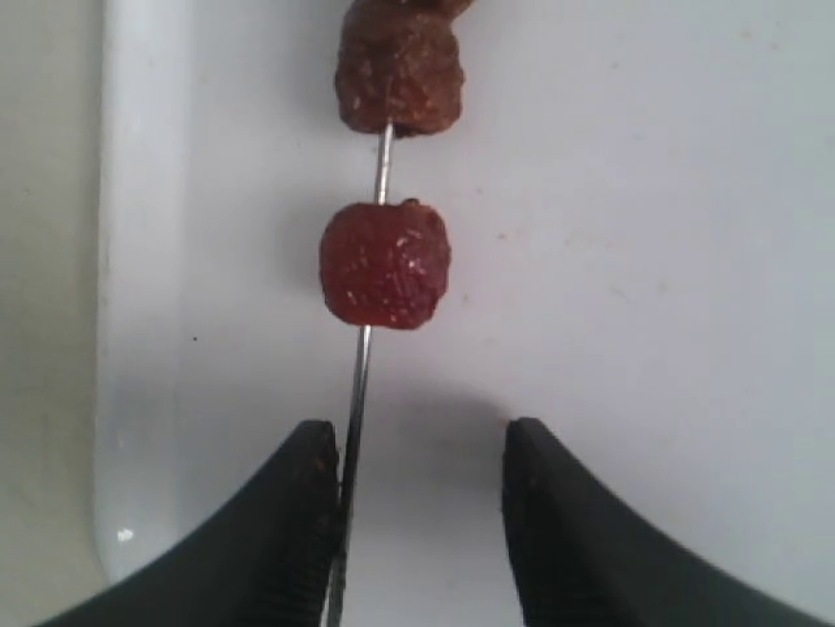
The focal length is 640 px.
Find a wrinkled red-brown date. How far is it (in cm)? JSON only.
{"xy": [384, 254], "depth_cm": 9.9}
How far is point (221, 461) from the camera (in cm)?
15.9
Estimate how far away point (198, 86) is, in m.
0.150
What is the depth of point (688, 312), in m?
0.113
